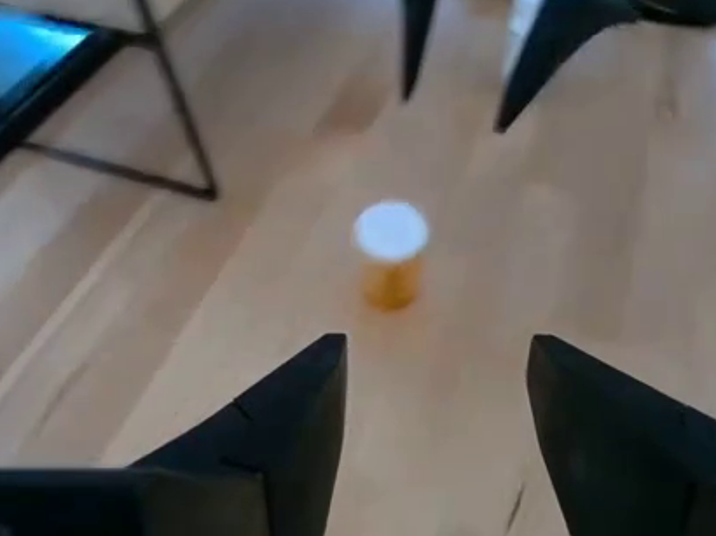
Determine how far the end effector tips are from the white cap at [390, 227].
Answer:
9.7 inches.
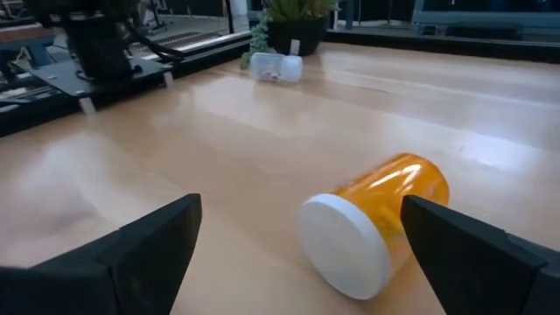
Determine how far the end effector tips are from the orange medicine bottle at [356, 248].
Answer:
1.0 inches.
